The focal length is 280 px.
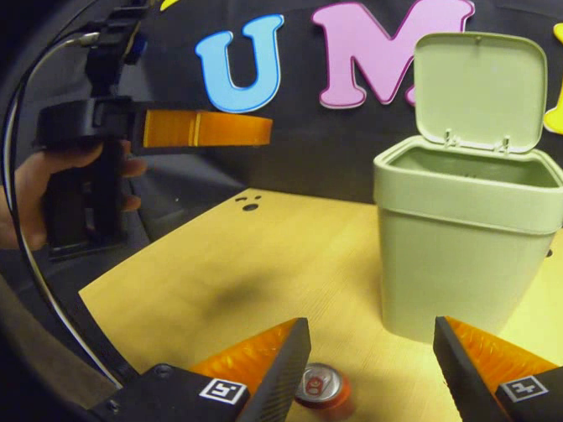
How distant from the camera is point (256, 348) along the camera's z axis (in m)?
0.116

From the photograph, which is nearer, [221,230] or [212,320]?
[212,320]

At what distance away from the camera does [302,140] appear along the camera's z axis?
72.2 centimetres

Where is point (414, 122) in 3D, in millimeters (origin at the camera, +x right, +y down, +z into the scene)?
(275, -223, 506)

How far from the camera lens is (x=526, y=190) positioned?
0.151 meters

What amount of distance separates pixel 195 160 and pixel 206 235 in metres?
0.342

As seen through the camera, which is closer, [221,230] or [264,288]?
[264,288]

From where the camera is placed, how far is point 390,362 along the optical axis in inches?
11.80

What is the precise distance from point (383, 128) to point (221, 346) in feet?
1.977

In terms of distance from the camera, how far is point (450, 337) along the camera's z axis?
0.328ft

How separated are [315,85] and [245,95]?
212 millimetres

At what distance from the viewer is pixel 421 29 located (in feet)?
1.195

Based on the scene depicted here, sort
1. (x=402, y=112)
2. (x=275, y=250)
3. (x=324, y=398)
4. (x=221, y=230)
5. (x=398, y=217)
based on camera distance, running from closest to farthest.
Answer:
(x=324, y=398) < (x=398, y=217) < (x=402, y=112) < (x=275, y=250) < (x=221, y=230)

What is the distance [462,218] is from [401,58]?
43.3 centimetres

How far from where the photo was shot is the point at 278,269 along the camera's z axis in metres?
0.572

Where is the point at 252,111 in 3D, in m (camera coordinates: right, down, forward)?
(-0.101, -0.317, 0.727)

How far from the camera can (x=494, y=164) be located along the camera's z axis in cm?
30.6

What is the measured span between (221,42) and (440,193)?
0.730 m

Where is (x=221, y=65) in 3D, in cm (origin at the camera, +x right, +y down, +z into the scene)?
(-20.8, -44.8, 64.8)

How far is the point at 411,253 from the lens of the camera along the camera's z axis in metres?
0.262

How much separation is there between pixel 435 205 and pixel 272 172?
691 millimetres

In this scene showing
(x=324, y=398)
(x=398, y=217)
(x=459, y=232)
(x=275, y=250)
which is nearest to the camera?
(x=324, y=398)

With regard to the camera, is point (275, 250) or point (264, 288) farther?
point (275, 250)
